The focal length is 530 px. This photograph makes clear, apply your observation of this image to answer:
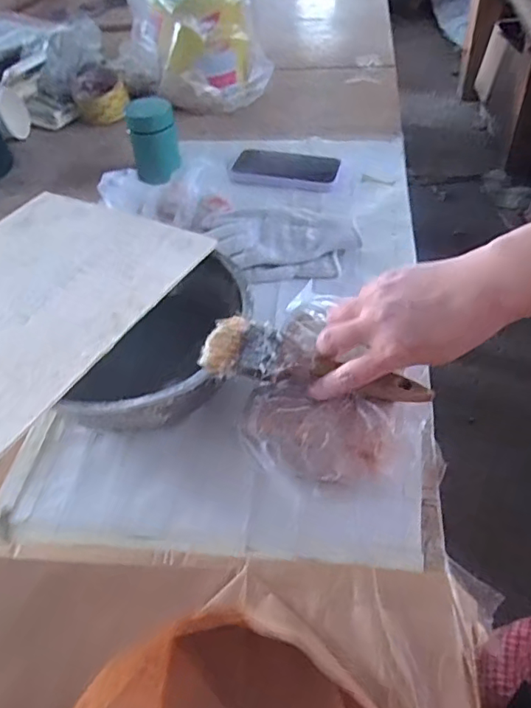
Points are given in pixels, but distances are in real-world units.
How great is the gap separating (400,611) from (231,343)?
0.23 m

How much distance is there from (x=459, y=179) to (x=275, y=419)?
1886 millimetres

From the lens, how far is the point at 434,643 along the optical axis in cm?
33.1

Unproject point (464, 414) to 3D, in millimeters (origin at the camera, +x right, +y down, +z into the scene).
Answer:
(468, 146, 1223)

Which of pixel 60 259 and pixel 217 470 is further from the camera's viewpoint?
pixel 60 259

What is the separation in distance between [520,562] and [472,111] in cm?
195.6

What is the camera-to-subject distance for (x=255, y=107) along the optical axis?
0.92 metres

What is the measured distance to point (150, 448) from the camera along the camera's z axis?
457 millimetres

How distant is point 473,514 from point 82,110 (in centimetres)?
112.5

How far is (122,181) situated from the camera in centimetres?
66.8

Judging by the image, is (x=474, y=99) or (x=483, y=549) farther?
(x=474, y=99)

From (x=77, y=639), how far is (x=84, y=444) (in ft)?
0.52

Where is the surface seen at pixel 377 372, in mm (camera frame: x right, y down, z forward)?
(79, 14, 370)

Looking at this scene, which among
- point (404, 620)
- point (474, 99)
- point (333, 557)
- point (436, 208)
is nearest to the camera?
point (404, 620)

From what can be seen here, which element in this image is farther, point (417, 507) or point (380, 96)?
point (380, 96)

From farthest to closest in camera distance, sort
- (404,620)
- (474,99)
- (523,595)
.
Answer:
1. (474,99)
2. (523,595)
3. (404,620)

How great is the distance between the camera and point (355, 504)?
1.316 feet

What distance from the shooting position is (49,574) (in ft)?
1.21

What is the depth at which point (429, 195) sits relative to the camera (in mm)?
1904

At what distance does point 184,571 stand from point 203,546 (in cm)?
2.5

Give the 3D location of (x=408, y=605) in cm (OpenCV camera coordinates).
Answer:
(9.9, 17.3, 35.0)

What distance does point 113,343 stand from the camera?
0.43m

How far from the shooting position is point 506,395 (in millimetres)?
1267
